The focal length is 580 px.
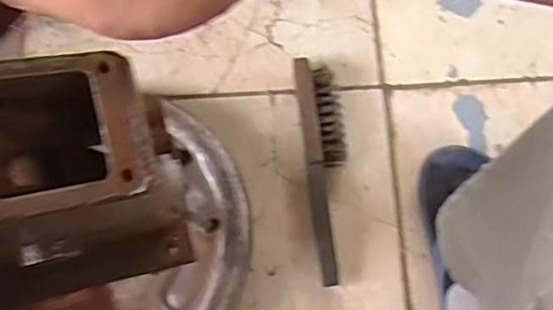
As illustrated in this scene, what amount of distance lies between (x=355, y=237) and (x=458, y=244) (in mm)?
172

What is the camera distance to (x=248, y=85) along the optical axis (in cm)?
63.9

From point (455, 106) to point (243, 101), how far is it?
23.2 cm

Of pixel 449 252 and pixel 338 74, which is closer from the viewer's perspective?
pixel 449 252

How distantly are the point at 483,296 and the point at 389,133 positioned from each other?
0.786ft

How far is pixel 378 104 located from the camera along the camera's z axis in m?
0.63

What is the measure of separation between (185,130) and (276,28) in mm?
165

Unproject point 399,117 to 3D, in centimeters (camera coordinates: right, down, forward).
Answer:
(13.5, -4.2, 63.6)

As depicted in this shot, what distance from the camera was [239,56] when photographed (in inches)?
25.52

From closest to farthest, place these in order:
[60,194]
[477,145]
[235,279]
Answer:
[60,194]
[235,279]
[477,145]

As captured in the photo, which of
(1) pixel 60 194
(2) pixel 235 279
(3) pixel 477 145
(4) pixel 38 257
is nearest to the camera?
(1) pixel 60 194

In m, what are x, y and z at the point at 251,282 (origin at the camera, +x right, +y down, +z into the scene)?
(-0.026, 0.130, 0.591)

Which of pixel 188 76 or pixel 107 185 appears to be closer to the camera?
pixel 107 185

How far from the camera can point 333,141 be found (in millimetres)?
611

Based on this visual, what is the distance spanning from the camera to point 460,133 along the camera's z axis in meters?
0.63

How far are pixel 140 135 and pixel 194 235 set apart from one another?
1.251ft

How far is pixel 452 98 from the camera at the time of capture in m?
0.64

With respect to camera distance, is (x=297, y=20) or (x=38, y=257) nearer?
(x=38, y=257)

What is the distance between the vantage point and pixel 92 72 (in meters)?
0.20

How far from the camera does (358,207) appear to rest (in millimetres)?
605

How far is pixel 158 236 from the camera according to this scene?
0.32 meters

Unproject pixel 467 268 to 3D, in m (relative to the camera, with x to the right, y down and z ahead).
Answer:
(0.144, 0.086, 0.436)

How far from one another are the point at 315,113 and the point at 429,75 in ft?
0.47
